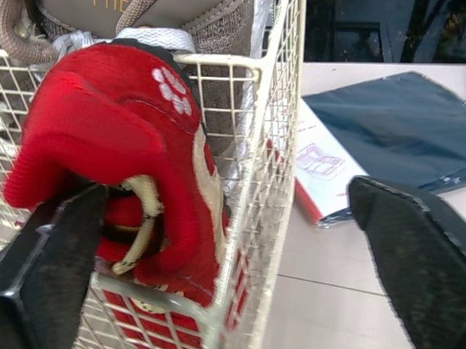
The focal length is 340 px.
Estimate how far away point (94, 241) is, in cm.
8.7
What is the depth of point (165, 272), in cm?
9.4
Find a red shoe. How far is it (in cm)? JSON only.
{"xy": [113, 118], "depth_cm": 8.0}
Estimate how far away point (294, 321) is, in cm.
23.4
